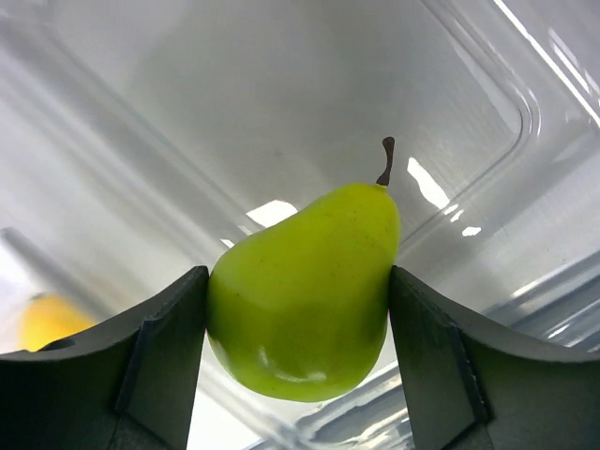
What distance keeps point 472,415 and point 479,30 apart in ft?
0.71

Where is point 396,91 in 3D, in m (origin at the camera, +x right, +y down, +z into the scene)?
(0.058, -0.087, 0.231)

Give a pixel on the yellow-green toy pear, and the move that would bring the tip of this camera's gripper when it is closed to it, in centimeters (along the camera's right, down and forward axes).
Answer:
(305, 292), offset (0.2, 0.1, -2.7)

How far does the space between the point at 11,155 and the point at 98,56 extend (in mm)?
119

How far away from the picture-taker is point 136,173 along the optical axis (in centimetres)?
28.3

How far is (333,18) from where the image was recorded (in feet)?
0.73

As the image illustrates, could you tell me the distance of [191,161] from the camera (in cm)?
27.1

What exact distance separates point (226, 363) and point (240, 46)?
0.652 ft

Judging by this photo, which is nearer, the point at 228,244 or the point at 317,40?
the point at 317,40

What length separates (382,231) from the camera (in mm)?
146

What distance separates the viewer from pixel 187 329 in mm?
116

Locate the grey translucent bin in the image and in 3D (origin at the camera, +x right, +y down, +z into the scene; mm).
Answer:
(282, 123), at (-14, -72, 250)

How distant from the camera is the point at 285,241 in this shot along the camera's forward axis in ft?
0.44

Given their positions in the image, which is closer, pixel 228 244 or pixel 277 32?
pixel 277 32

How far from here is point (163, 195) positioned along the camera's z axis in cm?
28.5

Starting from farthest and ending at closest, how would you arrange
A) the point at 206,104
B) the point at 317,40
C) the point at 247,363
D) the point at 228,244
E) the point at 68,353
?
1. the point at 228,244
2. the point at 206,104
3. the point at 317,40
4. the point at 247,363
5. the point at 68,353

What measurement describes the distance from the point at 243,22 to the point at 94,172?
165 mm

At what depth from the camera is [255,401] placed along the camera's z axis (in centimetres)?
34.6

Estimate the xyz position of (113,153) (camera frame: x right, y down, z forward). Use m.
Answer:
(-0.146, -0.058, 0.280)
